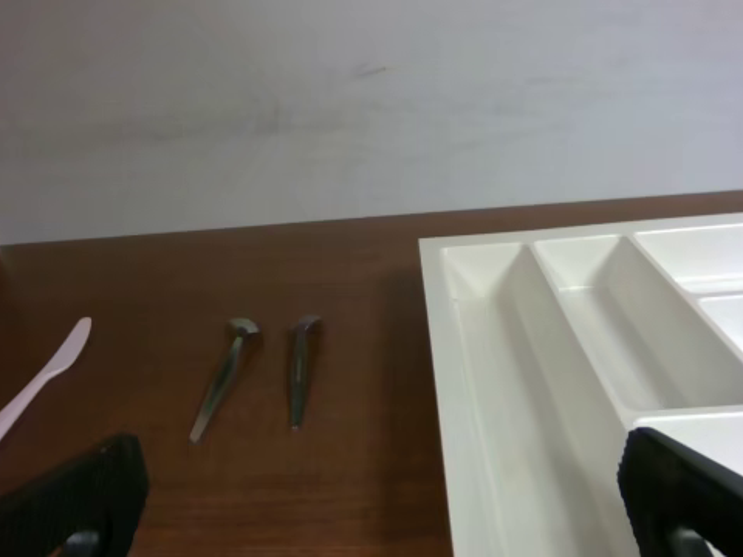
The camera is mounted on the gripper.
<question>Horizontal alignment with the long shiny metal handle seen at (222, 381) requires moving which way, left or right?
[A] left
[B] right</question>
<answer>[A]</answer>
<question>Could you estimate how far the long shiny metal handle seen at (222, 381) is from the camera?
[A] 7.1 inches
[B] 14.9 inches
[C] 1.6 inches
[D] 3.4 inches</question>
<answer>[B]</answer>
